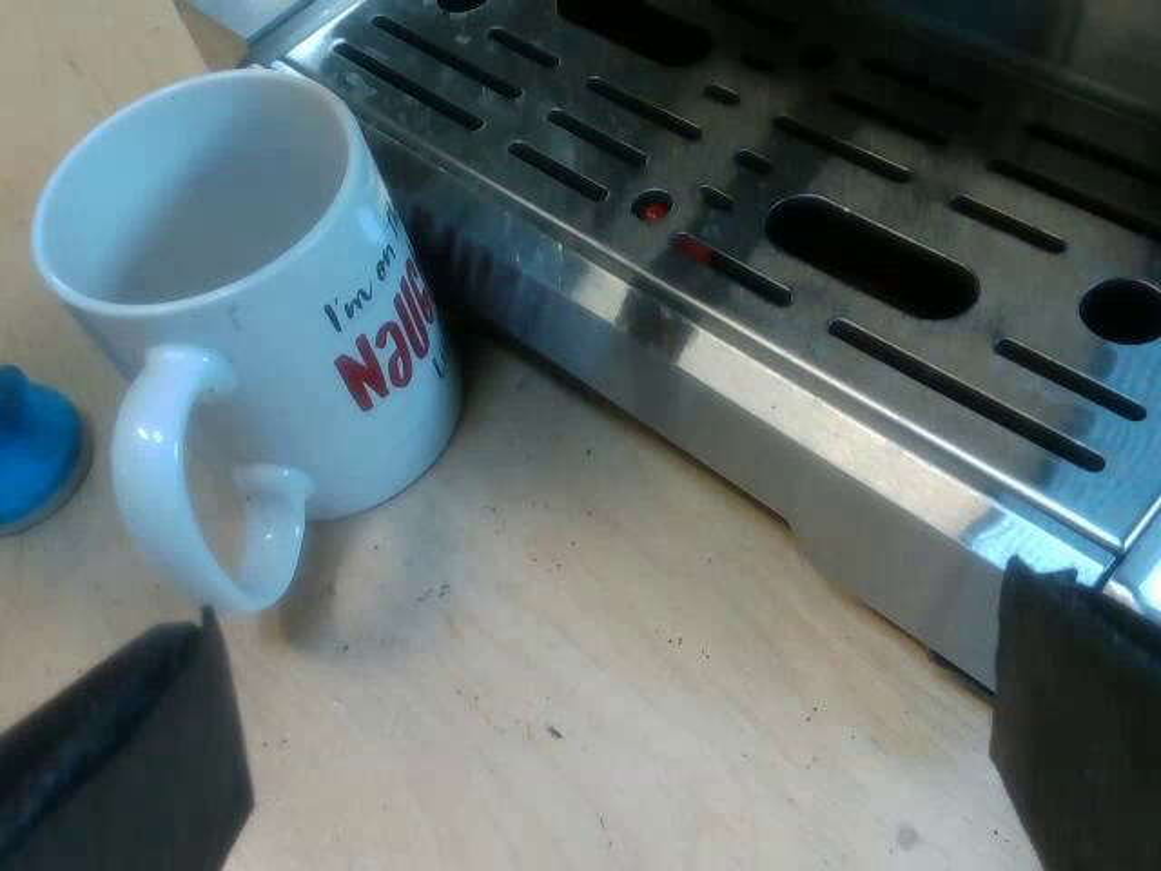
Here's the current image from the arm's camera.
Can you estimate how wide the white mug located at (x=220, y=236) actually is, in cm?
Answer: About 7.4 centimetres, judging by the image.
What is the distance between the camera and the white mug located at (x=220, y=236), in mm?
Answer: I'd say 309 millimetres.
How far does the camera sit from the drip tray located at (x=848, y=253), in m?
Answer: Close to 0.279 metres.
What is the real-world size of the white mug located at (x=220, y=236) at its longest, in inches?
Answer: I make the white mug located at (x=220, y=236) about 4.6 inches.
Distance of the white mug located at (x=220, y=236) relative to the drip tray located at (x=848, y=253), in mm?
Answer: Straight line: 170 millimetres.
